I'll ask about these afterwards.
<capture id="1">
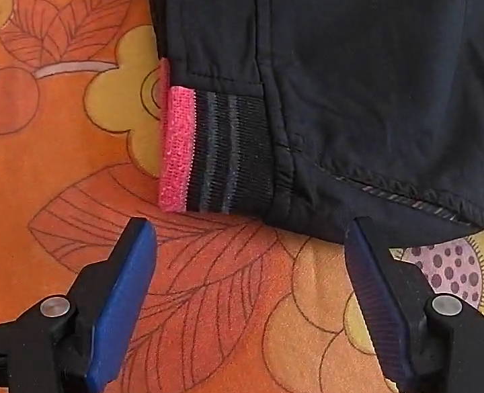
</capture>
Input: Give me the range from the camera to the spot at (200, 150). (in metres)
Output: 0.145
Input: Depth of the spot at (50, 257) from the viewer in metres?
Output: 0.139
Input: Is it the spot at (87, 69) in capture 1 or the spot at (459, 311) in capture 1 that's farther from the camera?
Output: spot at (87, 69) in capture 1
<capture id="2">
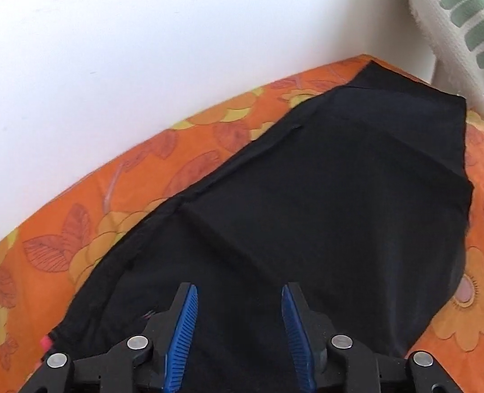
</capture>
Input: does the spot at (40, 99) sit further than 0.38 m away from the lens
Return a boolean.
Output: false
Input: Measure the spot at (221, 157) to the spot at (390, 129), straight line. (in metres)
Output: 0.207
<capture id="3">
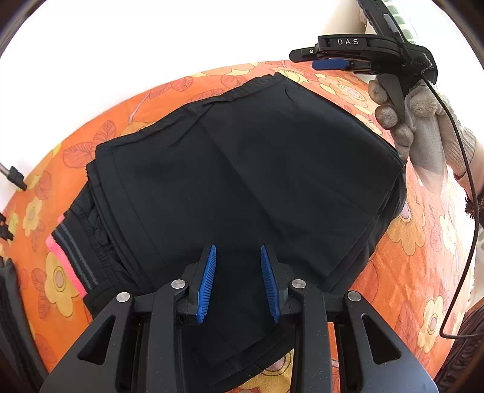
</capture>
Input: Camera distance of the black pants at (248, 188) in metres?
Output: 0.134
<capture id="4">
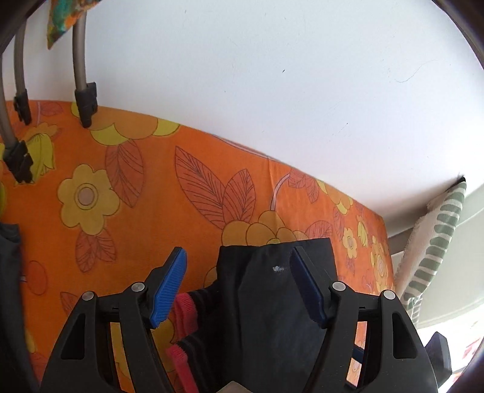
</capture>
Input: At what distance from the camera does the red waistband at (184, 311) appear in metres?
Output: 0.116
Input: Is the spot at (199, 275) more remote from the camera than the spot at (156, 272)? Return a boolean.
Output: true
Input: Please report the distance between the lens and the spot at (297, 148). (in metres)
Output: 0.255
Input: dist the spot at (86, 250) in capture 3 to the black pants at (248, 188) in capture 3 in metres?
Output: 0.142
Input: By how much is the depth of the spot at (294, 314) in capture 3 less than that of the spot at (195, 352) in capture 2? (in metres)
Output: 0.102
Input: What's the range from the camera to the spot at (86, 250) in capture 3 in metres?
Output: 0.109
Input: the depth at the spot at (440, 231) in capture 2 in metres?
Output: 0.187
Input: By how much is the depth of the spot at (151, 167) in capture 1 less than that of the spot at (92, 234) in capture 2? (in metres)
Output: 0.104
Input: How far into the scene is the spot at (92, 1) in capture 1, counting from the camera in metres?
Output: 0.167
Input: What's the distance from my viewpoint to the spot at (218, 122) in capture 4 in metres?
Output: 0.213
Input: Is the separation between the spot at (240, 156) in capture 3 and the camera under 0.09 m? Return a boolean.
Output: false
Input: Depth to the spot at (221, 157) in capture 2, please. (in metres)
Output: 0.308
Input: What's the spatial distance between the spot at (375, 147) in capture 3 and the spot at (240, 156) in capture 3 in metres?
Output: 0.162
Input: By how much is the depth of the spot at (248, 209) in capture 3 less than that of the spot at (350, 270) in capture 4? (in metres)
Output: 0.145
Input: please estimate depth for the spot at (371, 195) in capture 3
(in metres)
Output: 0.138
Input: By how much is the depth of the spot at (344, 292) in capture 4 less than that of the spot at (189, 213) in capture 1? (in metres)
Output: 0.089
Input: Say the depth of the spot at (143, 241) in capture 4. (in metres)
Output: 0.138
